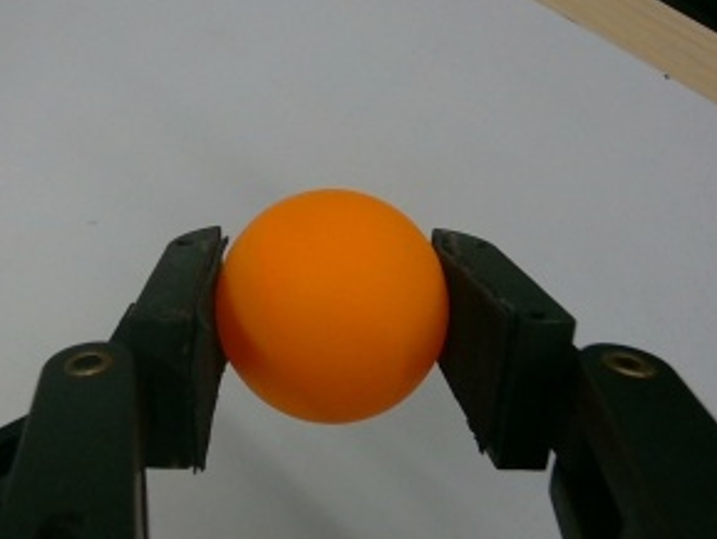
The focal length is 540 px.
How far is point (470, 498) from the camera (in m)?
0.167
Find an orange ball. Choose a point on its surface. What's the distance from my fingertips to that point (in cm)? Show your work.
Where the fingertips would meet: pixel (324, 271), depth ≈ 11.2 cm
Orange ball: pixel (331, 289), depth ≈ 7.4 cm
Ahead = object depth - fingertip depth = 7.4 - 11.2 = -3.8 cm
Right of the fingertips ≈ -0.2 cm
Down from the fingertips ≈ 0.0 cm
Straight-line distance = √(ahead² + right² + down²) = √((-3.8)² + (-0.2)² + 0.0²) = 3.8 cm
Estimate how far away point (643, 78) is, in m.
0.251
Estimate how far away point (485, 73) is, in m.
0.247
